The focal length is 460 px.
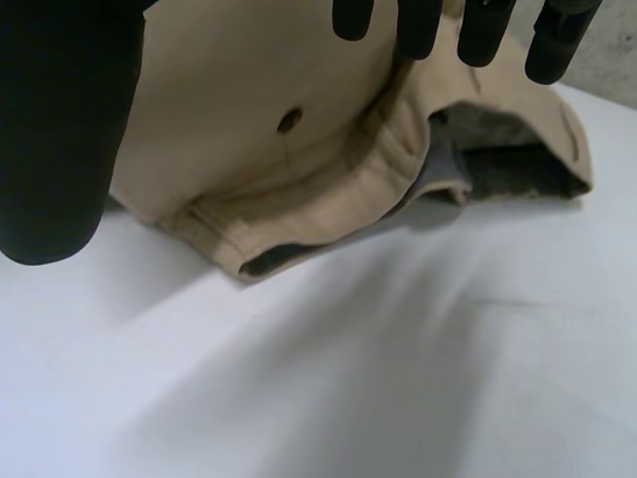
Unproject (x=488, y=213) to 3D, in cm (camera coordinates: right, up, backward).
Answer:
(11.8, 1.7, -31.3)

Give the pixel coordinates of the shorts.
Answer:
[266,145]

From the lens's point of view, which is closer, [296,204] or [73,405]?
[73,405]

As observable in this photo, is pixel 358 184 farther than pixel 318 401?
Yes

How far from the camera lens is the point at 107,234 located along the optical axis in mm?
248

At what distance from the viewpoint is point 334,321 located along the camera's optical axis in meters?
0.228

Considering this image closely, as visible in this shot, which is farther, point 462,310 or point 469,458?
point 462,310

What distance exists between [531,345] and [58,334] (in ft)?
0.735

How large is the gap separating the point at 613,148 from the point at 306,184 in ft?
1.142

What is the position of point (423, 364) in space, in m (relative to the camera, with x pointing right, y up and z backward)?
(0.049, -0.059, -0.216)

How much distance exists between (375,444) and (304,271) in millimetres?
96

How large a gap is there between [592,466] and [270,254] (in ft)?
0.580

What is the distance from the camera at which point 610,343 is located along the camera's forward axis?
23.8 centimetres

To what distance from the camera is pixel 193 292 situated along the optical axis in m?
0.231

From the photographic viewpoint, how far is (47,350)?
0.658 ft

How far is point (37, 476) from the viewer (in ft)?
0.547

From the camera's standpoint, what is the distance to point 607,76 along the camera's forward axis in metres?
0.599

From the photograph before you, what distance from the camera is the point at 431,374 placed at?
0.696 ft
